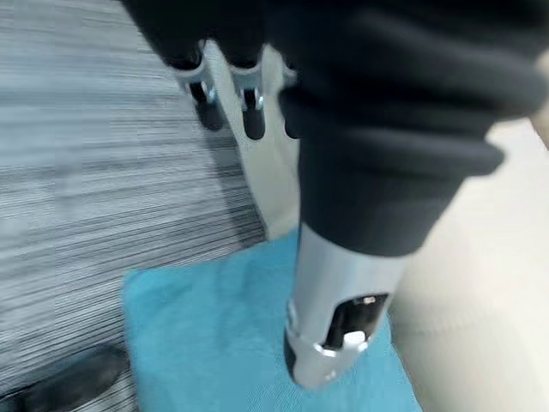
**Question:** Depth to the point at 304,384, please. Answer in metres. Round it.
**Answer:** 0.09 m

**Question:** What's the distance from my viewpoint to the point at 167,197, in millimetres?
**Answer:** 628 mm

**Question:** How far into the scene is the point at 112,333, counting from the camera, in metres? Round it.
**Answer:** 0.51 m

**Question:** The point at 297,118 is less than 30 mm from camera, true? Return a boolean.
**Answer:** false

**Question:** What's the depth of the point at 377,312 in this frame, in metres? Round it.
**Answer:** 0.08 m

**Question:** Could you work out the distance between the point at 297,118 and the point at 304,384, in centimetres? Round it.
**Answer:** 9 cm

